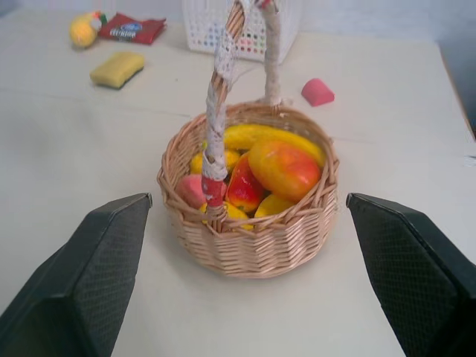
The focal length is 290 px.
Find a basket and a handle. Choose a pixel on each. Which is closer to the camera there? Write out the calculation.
Basket: pixel (285, 239), depth: about 24.7 cm
Handle: pixel (213, 174), depth: about 20.5 cm
Comparison: 20.5 < 24.7
Answer: handle
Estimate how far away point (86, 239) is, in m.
0.07
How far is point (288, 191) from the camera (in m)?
0.28
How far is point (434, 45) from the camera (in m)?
0.61
